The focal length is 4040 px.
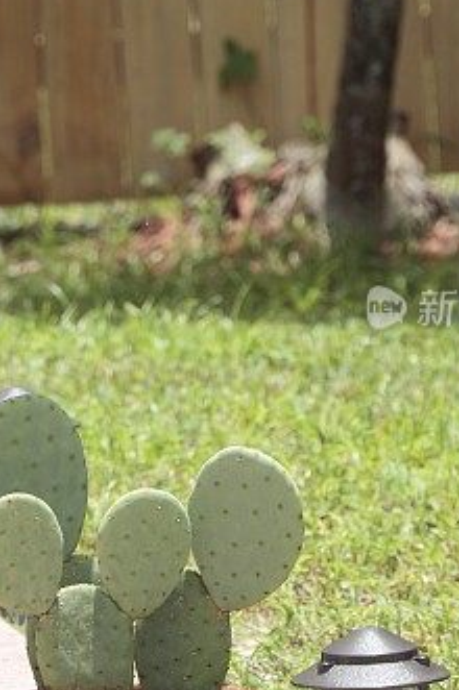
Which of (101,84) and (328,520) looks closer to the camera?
(328,520)

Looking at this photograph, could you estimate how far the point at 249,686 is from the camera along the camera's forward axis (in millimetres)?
6196

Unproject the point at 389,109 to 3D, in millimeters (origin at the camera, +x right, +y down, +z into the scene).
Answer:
(462, -682, 11705)

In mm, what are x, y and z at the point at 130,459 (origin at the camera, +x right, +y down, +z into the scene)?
(-200, 231, 8150)

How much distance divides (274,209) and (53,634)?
7076mm

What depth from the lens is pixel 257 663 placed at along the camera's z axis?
6.43 m

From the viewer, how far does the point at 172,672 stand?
532 cm

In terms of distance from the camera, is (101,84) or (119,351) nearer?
(119,351)

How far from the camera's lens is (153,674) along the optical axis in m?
5.33

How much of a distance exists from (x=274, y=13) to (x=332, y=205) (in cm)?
97

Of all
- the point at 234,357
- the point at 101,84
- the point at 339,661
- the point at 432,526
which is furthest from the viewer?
the point at 101,84

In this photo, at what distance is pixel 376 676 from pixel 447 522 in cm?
278

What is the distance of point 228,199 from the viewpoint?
12.3 m

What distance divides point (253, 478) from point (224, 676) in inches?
11.1

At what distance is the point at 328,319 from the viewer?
10.5 metres

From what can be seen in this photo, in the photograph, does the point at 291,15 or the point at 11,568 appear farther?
the point at 291,15

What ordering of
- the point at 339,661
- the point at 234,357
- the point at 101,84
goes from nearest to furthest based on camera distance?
the point at 339,661 → the point at 234,357 → the point at 101,84

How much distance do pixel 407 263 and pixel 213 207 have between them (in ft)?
3.45

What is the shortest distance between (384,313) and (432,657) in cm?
426

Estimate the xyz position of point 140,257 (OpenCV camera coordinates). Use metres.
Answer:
(-0.27, -0.26, 12.12)

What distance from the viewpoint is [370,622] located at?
6.63 metres

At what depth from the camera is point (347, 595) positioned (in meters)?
6.95

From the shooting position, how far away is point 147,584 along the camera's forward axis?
5.20m
